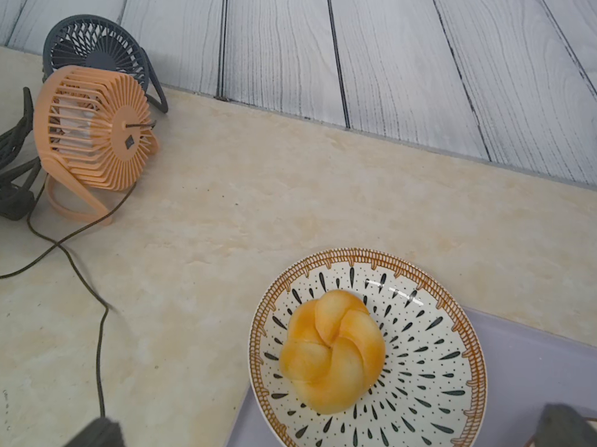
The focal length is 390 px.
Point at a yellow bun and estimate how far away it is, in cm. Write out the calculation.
Pixel: (334, 350)
Edge pixels: (289, 379), (375, 323)
Span in the image = √((375 - 289)² + (379 - 323)²) = 103 px
Physical span ≈ 8.3 cm
Distance from the camera = focal length · physical span / span in the image = 390 · 8.3 / 103 = 31.4 cm
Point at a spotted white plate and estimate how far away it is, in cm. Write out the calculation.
Pixel: (396, 442)
Edge pixels: (255, 315), (479, 427)
Span in the image = √((479 - 255)² + (427 - 315)²) = 250 px
Physical span ≈ 19.5 cm
Distance from the camera = focal length · physical span / span in the image = 390 · 19.5 / 250 = 30.4 cm
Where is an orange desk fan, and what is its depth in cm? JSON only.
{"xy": [94, 136], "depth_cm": 40.3}
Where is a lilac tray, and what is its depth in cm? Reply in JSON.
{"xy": [542, 370], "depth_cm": 36.5}
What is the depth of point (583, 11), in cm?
45.4
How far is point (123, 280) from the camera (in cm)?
39.9
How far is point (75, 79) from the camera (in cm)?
39.5
